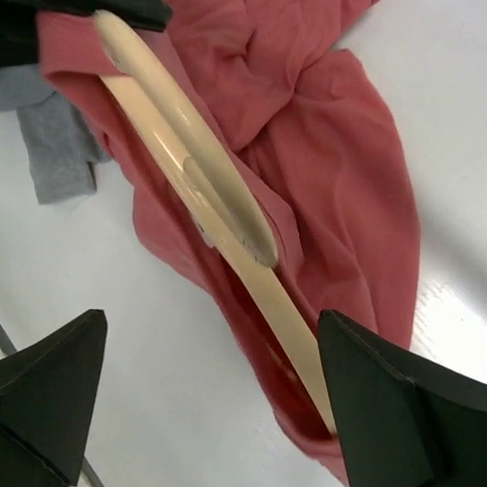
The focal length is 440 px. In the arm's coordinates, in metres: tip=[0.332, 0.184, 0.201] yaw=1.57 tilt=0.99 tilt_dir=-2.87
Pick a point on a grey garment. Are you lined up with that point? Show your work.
Grey garment: at (64, 151)
Going straight down, the gripper lands at: (314, 303)
Offset right in the picture: about -0.241 m
Offset up in the picture: about 0.150 m
Picture right, in the arm's axes = (cos(yaw), sin(yaw)) = (cos(1.57), sin(1.57)) = (0.001, 1.000)
Picture up, in the arm's axes = (-sin(yaw), cos(yaw)) = (-1.000, 0.001)
Move = offset right * picture right + offset up * picture up = -0.241 * (0.001, 1.000) + 0.150 * (-1.000, 0.001) = (-0.150, -0.241) m
Goal = tip + move = (0.332, 0.184) + (-0.150, -0.241) = (0.182, -0.057) m
Length of the move = sqrt((-0.150)^2 + (-0.241)^2) = 0.284 m
Lined up (within 0.02 m)? 0.284 >= 0.02, so no
